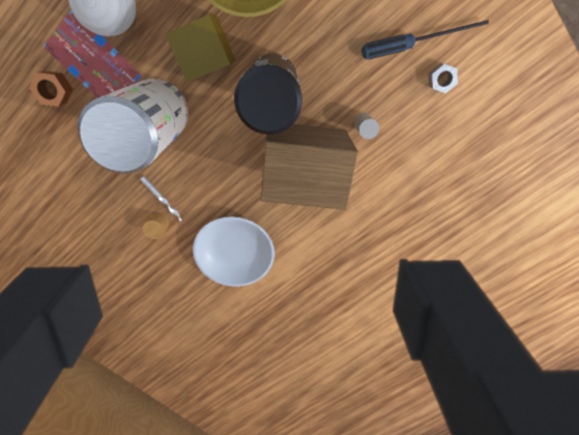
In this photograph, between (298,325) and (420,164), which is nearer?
(420,164)

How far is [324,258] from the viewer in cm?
51.9

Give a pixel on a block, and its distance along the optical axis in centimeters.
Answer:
[309, 167], 37.2 centimeters

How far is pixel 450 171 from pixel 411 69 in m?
0.130

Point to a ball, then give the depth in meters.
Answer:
[102, 1], 0.335 meters

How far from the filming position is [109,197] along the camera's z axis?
477 millimetres

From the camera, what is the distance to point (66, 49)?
0.401 metres

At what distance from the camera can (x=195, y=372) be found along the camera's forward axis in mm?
612

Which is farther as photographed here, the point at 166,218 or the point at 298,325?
the point at 298,325

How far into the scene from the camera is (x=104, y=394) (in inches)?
25.14

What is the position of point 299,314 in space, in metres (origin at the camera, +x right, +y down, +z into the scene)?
(0.015, 0.139, 0.562)

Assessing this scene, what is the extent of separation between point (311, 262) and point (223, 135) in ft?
0.665

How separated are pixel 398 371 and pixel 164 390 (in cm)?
37.6

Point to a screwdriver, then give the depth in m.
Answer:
(404, 41), 0.387 m

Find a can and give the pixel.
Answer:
(268, 94)

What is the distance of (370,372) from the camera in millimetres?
615

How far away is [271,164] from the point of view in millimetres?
370

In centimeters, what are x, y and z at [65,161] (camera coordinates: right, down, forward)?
(-26.3, -6.7, 45.6)

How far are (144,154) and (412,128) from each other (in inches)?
11.45

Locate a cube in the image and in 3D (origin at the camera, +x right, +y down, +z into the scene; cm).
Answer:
[200,47], at (-8.3, -15.9, 36.0)

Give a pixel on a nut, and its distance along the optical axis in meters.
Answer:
(450, 80), 0.411 meters

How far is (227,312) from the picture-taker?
0.559 metres
